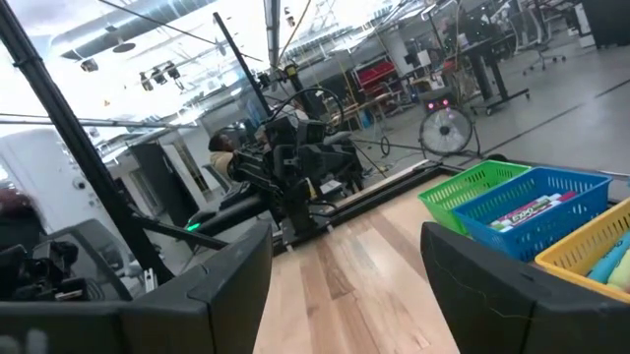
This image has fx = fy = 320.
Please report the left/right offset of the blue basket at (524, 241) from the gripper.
Right by 0.233 meters
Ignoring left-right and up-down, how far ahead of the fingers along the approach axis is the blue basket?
0.228 meters
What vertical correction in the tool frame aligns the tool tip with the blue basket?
Down by 0.144 meters
